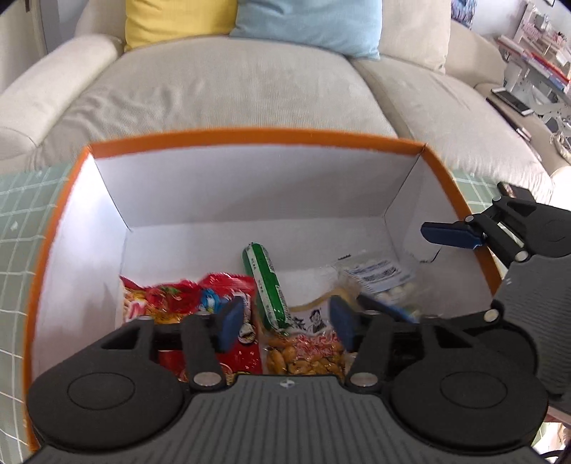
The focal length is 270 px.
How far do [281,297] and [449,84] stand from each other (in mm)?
893

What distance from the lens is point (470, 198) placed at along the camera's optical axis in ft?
1.17

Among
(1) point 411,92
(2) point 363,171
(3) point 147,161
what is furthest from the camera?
(1) point 411,92

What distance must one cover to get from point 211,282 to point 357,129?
365mm

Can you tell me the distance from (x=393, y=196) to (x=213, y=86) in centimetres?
36.2

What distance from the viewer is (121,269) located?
8.59 inches

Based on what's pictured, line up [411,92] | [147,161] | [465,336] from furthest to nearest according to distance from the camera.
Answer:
[411,92] > [147,161] > [465,336]

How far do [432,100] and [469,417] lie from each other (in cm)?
70.9

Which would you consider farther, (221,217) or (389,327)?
(221,217)

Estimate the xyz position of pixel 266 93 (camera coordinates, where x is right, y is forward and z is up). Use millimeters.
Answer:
(-37, 414, 252)

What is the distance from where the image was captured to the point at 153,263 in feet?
0.75

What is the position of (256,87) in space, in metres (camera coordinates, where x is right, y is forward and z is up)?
(-0.054, 0.419, 0.269)

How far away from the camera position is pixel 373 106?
47.0 centimetres

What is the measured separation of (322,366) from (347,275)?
3.10 inches

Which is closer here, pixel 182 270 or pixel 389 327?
pixel 389 327

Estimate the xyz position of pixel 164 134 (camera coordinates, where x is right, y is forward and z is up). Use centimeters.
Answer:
(-8.7, 16.4, 7.4)

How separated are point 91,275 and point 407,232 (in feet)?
0.94

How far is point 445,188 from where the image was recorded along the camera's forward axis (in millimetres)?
193

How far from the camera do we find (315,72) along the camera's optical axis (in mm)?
489

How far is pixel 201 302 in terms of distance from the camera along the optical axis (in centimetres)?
15.0

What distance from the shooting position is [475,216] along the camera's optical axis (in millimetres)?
146

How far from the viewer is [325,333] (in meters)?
0.20

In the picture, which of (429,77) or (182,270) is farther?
(429,77)
